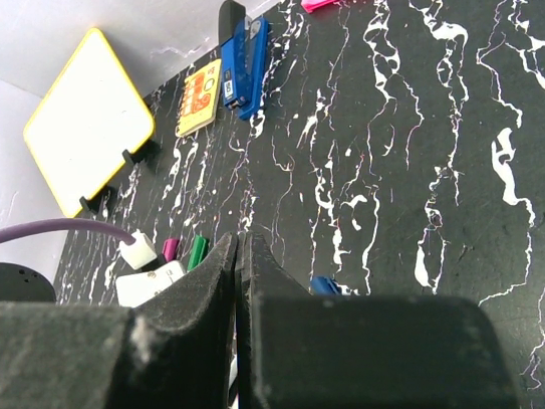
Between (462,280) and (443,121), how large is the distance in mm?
117

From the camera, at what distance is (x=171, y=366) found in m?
0.050

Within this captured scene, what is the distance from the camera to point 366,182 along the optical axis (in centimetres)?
32.0

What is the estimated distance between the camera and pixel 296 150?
0.393 m

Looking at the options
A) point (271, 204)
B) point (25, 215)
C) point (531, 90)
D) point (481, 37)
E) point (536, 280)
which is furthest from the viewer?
point (25, 215)

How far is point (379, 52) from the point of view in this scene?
0.354 metres

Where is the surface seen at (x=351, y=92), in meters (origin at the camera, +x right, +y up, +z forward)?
(0.073, 0.103, 0.364)

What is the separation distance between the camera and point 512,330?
220 millimetres

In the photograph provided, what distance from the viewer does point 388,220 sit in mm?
295

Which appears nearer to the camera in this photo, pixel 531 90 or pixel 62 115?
pixel 531 90

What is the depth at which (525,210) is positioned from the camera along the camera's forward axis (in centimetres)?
23.4

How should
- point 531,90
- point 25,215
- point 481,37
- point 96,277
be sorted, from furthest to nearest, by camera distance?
point 25,215
point 96,277
point 481,37
point 531,90

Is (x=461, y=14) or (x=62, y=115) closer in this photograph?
(x=461, y=14)

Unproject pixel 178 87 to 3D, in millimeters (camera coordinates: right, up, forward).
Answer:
(-158, 195, 650)

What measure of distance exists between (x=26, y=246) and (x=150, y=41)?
477 millimetres

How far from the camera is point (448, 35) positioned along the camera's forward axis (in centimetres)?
31.0

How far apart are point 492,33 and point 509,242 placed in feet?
0.507

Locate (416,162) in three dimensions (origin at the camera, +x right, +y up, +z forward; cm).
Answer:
(10.6, 3.1, 29.4)

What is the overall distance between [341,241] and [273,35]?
301 mm

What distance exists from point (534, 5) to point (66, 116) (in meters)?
0.694

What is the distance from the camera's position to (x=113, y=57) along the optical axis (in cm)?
61.5

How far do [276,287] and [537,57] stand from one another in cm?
26.4

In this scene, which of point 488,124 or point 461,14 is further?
point 461,14
